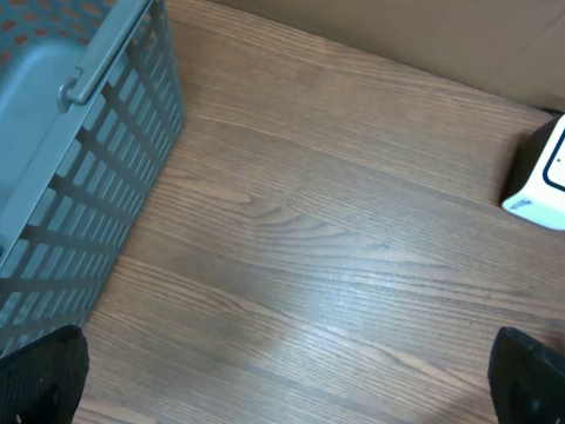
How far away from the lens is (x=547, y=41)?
0.431 m

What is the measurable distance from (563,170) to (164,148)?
0.464m

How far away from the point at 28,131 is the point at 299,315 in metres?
0.414

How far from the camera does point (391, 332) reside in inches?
18.20

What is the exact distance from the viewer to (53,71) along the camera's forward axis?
50.2cm

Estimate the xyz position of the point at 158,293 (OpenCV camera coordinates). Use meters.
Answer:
(-0.150, 0.099, 0.461)

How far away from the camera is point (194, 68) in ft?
1.720

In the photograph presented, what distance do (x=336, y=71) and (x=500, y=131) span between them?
242mm

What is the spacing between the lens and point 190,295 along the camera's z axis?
1.517 ft

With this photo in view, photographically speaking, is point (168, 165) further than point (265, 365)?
Yes

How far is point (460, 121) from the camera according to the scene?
523mm

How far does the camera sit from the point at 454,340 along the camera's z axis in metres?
0.464

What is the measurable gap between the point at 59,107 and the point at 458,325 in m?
0.470

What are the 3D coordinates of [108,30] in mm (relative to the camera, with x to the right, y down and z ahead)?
(-103, -108, 227)

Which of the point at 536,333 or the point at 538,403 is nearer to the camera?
the point at 538,403

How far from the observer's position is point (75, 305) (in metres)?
0.373

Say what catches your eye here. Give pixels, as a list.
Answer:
- grey slatted basket [11, 177]

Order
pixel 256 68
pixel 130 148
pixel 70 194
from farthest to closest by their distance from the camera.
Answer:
pixel 256 68 > pixel 130 148 > pixel 70 194
